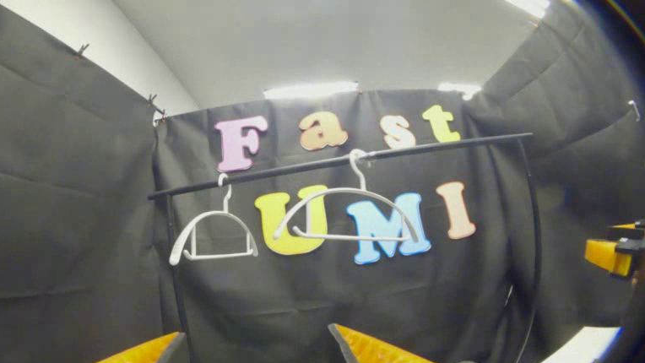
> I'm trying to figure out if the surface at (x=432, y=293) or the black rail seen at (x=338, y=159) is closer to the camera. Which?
the black rail seen at (x=338, y=159)
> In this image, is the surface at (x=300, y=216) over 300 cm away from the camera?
no
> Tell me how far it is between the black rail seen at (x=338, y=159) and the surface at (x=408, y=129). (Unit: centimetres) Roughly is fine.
94 cm
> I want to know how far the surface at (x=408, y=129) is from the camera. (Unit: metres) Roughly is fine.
1.37 m
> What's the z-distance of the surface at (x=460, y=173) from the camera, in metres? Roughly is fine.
1.20 m
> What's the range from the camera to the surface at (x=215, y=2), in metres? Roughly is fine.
1.67 m
